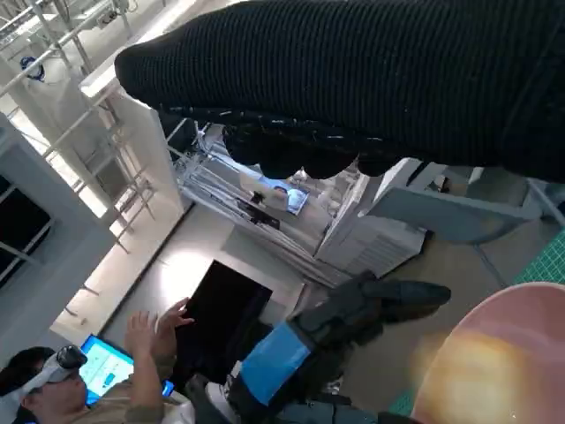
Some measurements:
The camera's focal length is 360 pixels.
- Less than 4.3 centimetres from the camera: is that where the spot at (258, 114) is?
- no
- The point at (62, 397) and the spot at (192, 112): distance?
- 116.3 centimetres
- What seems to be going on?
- Possibly teleoperating a robot hand with a headset
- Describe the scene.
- A tilted view of an indoor lab or workshop shows black robotic or gloved fingers in the foreground, one with a blue patch. A person wearing a white headset raises their hands at the lower left, near a lit screen. Metal frames, pale walls and a round pinkish object at the lower right are also visible.
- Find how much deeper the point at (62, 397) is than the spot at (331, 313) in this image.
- 74.4 centimetres
